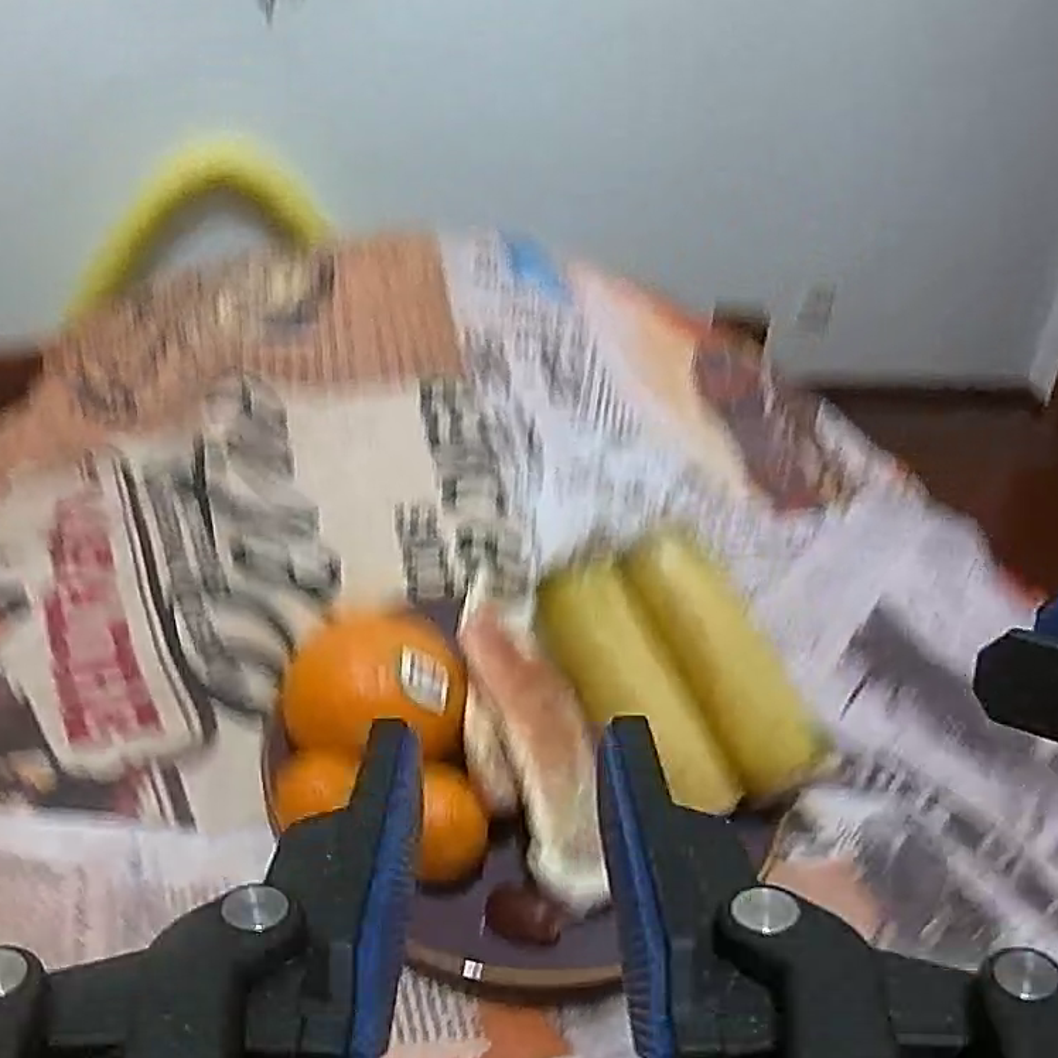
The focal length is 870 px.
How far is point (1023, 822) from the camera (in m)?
0.325
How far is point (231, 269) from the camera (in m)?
0.689
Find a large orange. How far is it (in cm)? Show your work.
Pixel: (359, 669)
Edge pixels: (285, 677), (464, 689)
Span in the image = sqrt((464 - 285)^2 + (689 - 677)^2) = 179 px
Actual span ≈ 6.2 cm
Depth = focal length * actual span / span in the image = 870 * 6.2 / 179 = 30.1 cm
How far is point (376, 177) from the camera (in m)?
1.414
